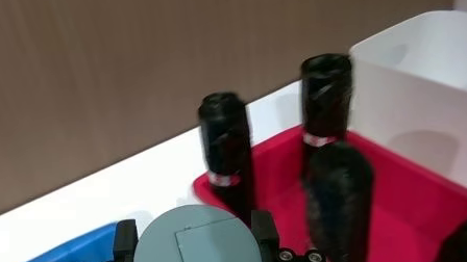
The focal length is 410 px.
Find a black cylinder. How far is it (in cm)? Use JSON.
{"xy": [223, 119], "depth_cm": 32.5}
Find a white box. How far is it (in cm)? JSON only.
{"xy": [427, 100], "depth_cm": 40.9}
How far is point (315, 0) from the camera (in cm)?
64.0
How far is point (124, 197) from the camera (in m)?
0.494
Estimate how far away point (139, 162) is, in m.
0.551
